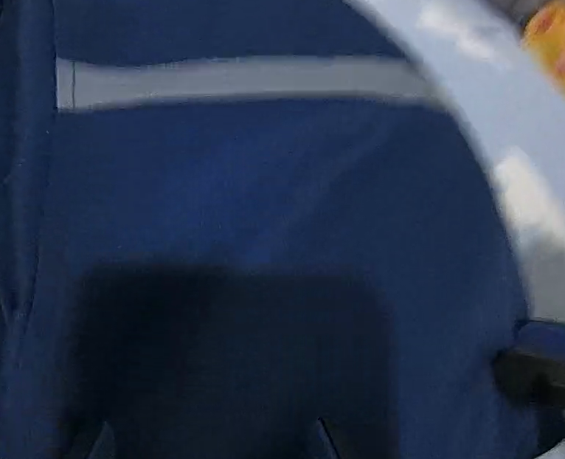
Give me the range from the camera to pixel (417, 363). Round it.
16 cm

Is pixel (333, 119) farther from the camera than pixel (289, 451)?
yes

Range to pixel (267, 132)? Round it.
18 cm

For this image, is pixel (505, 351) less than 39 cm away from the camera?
yes

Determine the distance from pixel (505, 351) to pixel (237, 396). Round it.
12 cm

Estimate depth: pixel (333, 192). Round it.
18 cm

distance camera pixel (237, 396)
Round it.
12 cm

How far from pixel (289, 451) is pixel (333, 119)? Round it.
14 cm

